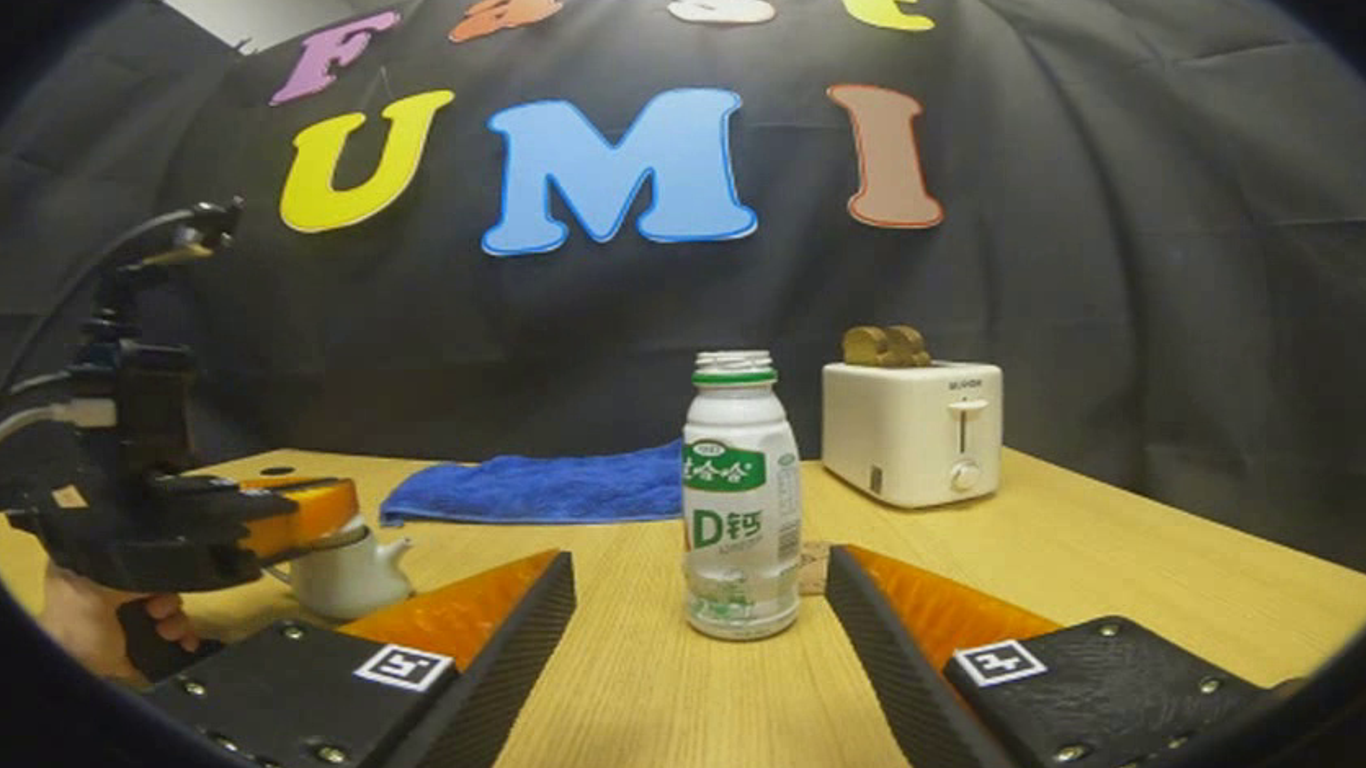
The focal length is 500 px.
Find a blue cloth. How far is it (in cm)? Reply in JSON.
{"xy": [603, 489], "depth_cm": 46.7}
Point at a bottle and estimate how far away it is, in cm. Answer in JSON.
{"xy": [741, 473], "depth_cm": 22.0}
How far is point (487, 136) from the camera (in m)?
0.565
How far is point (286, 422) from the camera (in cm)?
65.0
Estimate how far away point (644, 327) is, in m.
0.610
